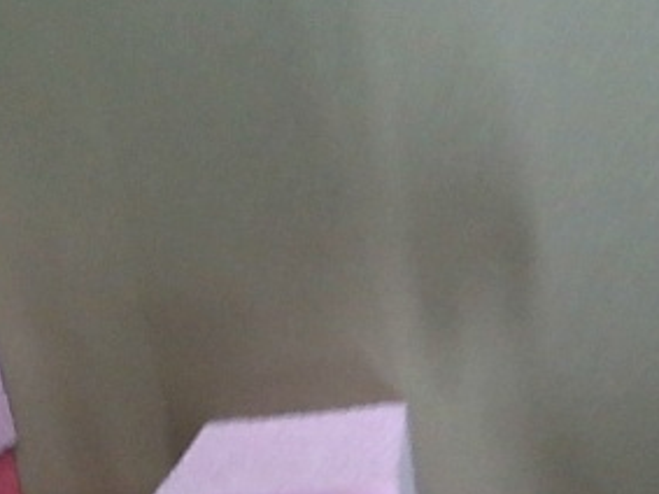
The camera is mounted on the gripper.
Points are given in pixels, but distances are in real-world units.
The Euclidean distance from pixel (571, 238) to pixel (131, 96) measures 4.9 inches.
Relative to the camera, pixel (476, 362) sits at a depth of 9.8 inches.
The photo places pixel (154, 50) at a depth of 9.9 inches.
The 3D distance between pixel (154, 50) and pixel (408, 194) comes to 3.0 inches.
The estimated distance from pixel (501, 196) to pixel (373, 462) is 3.2 inches.
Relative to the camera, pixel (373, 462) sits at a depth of 8.3 inches.
